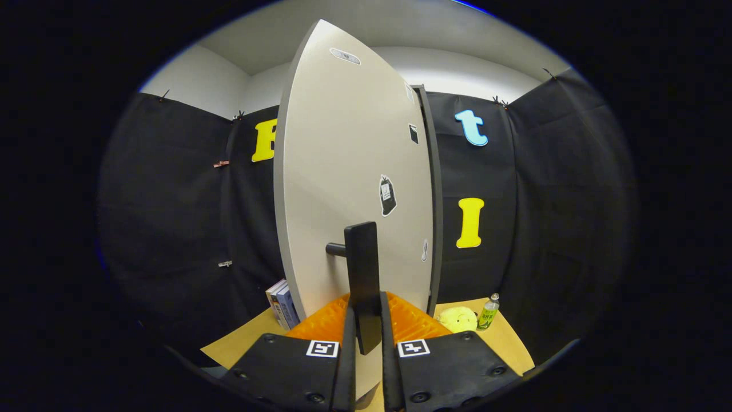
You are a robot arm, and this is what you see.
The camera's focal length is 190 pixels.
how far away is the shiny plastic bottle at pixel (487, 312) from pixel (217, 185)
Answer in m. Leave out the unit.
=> 1.608
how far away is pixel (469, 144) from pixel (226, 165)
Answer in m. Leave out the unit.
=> 1.484
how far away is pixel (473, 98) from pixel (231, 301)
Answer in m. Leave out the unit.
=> 2.129
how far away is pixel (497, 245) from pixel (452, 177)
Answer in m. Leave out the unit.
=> 0.525
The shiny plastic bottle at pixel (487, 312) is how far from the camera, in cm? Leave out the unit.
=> 53.1
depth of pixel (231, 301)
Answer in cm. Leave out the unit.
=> 82.7
